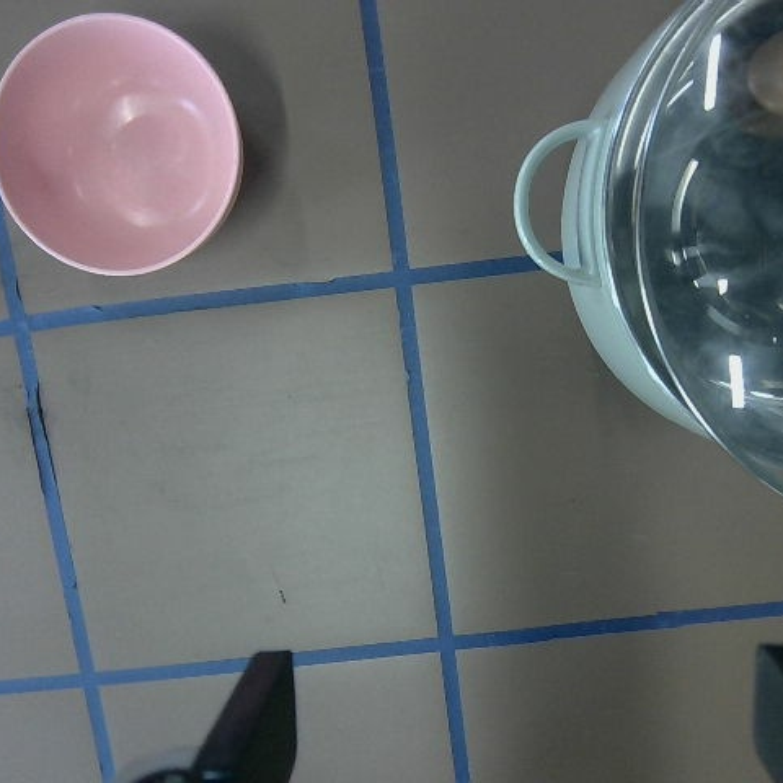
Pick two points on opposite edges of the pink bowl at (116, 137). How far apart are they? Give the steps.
Real size ~ 13.3 cm
Opposite edges: (4, 198), (224, 88)
Size in the image = sqrt((224 - 4)**2 + (198 - 88)**2) = 246 px
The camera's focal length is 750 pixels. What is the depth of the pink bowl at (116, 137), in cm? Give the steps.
Depth = focal length * real size / size in the image = 750 * 13.3 / 246 = 40.5 cm
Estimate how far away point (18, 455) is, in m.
0.477
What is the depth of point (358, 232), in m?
0.452
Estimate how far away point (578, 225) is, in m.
0.348
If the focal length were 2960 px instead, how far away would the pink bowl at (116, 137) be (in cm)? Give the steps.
Depth = focal length * real size / size in the image = 2960 * 13.3 / 246 = 160.0 cm
